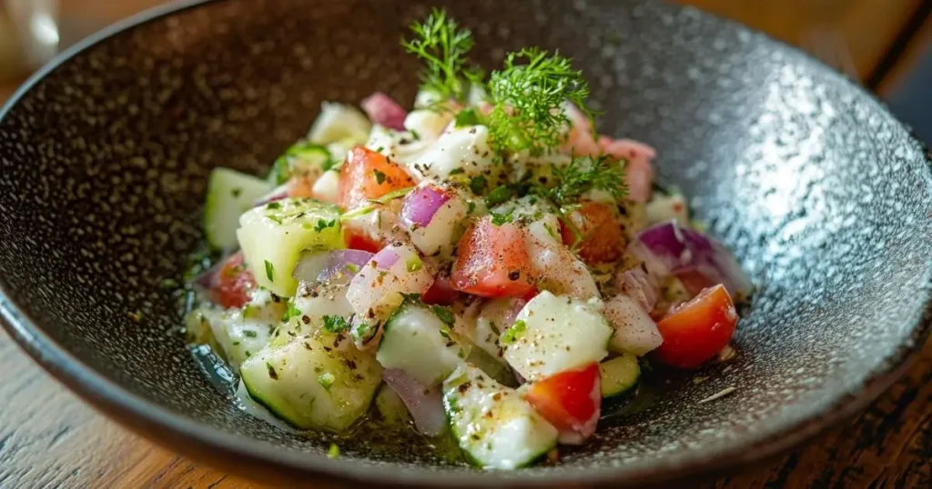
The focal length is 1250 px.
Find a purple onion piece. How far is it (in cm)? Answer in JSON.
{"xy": [695, 254], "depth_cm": 34.2}
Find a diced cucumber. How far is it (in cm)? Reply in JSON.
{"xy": [313, 383], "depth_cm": 28.2}
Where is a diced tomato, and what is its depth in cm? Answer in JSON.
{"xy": [492, 261], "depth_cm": 29.1}
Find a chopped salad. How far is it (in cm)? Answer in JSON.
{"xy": [461, 263], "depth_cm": 29.7}
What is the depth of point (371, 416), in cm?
29.4
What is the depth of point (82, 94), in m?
0.343
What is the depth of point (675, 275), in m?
0.336
